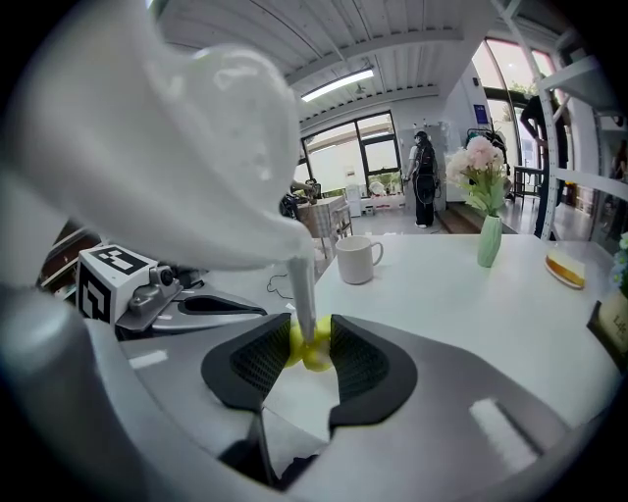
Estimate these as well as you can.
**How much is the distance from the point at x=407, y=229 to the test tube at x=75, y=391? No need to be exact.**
No test tube in view, so I can't say.

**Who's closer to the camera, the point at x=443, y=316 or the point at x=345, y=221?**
the point at x=443, y=316

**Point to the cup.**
x=358, y=260

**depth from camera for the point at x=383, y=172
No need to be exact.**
The depth is 11 feet.

